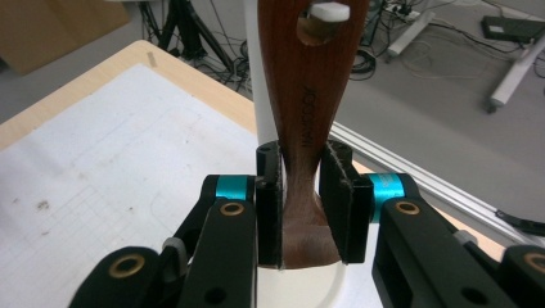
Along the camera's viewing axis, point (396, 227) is 61 mm out.
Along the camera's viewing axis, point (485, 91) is 1458 mm out.
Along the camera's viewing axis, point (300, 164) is 107 mm out.
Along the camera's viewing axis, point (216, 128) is 561 mm out.
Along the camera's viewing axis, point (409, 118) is 1378 mm out.
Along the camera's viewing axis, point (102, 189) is 495 mm out.
